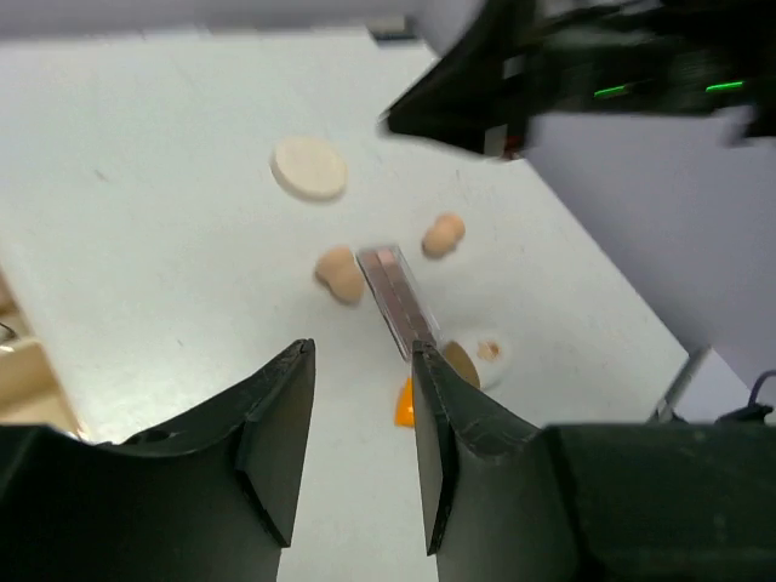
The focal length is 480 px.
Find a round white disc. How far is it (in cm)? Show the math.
Position in the image: (308, 169)
Endpoints: (272, 169), (346, 169)
Apparent span = 346 - 272 = 74 px
Real span ≈ 8.7 cm
Distance = focal length × real span / apparent span = 480 × 8.7 / 74 = 56.4 cm
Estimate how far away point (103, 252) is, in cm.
39.8
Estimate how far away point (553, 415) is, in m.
0.53
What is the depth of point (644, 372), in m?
0.64
